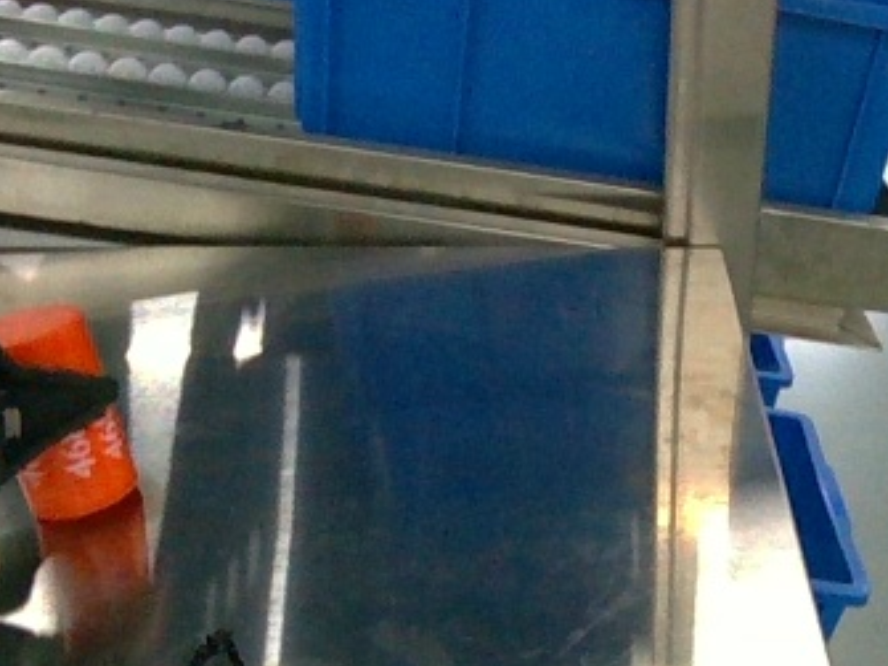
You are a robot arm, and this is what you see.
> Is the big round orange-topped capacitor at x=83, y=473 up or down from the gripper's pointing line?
down
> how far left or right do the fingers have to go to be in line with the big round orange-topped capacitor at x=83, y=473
21.9 cm left
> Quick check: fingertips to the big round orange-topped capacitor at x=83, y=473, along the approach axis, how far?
29.7 cm
